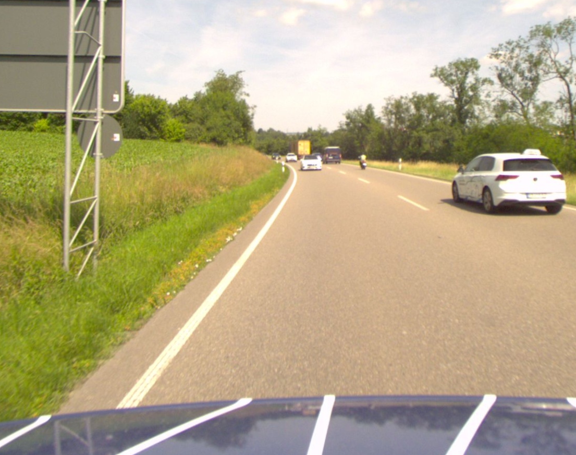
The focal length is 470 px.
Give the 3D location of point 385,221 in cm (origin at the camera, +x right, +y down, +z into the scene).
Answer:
(234, -16, 1117)

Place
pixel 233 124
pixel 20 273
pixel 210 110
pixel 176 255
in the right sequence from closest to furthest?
pixel 20 273
pixel 176 255
pixel 233 124
pixel 210 110

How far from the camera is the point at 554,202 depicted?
28.3 feet

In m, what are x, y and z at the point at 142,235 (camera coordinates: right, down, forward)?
(-2.89, 0.11, 10.02)

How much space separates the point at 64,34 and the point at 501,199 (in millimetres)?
8732

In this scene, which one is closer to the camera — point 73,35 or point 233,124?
point 73,35

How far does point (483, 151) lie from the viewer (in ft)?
223

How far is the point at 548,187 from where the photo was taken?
28.5 ft

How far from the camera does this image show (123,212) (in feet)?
33.5

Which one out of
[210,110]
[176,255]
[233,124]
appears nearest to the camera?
[176,255]

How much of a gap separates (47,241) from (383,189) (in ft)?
47.9

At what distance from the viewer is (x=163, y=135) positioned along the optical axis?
182 feet

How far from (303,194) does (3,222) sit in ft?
40.5

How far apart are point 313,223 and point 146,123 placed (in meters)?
47.9

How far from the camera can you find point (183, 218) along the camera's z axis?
39.6 ft

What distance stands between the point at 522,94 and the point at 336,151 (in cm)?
2799

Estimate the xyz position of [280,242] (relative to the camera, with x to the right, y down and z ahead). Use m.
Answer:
(-0.11, 0.26, 9.20)

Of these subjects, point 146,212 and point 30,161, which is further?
point 30,161

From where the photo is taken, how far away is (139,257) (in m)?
7.97

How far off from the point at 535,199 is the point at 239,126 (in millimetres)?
51530

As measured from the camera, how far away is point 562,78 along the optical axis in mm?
52962

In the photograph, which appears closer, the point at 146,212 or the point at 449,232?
the point at 449,232

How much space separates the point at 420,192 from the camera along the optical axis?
18106 millimetres
